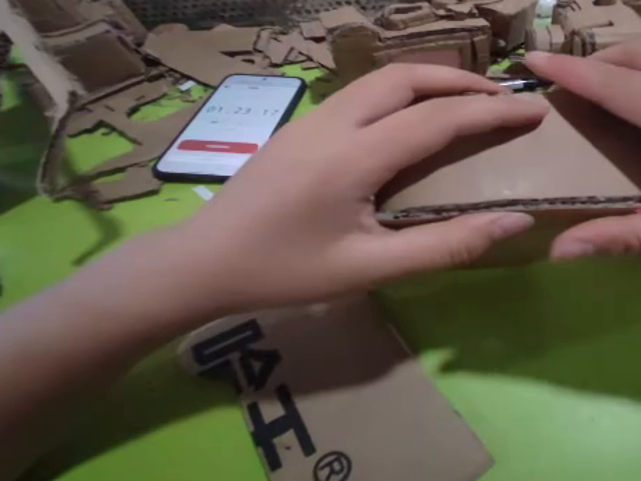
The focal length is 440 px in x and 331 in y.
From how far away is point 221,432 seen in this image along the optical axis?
0.845 ft

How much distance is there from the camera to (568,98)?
127 mm

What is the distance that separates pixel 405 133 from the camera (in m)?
0.120

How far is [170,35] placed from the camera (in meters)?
0.508

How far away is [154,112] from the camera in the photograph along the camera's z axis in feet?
1.469

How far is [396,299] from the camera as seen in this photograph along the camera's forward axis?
27.7cm

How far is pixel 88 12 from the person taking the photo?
453 mm
